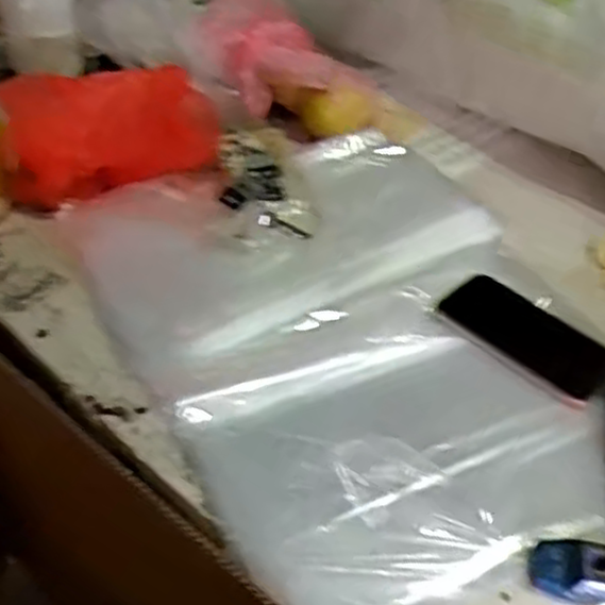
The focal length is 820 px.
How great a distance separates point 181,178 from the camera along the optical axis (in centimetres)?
89.6

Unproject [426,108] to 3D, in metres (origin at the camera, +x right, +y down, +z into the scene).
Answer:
(0.161, -0.252, 1.081)

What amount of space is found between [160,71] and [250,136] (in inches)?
4.76

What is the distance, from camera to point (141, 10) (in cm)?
87.2

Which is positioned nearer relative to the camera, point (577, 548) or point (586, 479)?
point (577, 548)

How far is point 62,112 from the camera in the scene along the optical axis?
80.7 centimetres

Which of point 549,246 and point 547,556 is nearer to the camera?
point 547,556

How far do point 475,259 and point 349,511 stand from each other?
34.0 centimetres

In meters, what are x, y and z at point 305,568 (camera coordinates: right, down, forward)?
(0.002, 0.192, 0.594)

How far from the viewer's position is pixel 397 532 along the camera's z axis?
611 mm

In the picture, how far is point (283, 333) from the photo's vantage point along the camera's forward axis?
77.7cm

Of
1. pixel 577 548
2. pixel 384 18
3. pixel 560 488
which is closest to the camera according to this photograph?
pixel 577 548

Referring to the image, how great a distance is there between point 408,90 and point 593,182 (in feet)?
0.891

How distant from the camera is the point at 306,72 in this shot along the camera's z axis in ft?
3.061

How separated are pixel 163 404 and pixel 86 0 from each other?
49.9cm

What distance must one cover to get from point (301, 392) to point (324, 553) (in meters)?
0.140

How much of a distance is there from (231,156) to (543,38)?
0.354 meters

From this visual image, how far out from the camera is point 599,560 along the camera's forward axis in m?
0.589

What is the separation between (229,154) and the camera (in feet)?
2.843

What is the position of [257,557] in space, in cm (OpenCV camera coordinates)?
(-3.3, 18.8, 60.5)

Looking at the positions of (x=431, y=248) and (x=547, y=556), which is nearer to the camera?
(x=547, y=556)

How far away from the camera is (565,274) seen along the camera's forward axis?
846 millimetres

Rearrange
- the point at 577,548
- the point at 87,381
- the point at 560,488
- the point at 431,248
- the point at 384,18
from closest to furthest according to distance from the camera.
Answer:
the point at 577,548, the point at 560,488, the point at 87,381, the point at 431,248, the point at 384,18
